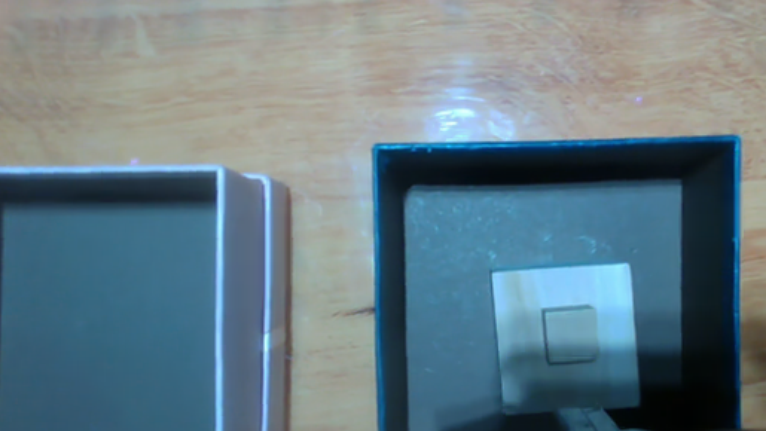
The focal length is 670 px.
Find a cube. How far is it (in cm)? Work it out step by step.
Pixel: (568, 335)
Opposite edges: (569, 308), (573, 361)
Span in the image = sqrt((573 - 569)**2 + (361 - 308)**2) = 53 px
True span ~ 2.2 cm
Distance from the camera = focal length * true span / span in the image = 670 * 2.2 / 53 = 27.8 cm
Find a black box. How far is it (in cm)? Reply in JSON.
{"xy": [713, 297], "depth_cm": 29.6}
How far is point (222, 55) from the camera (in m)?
0.350
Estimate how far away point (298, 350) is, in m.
0.351
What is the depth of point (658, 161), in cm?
30.8
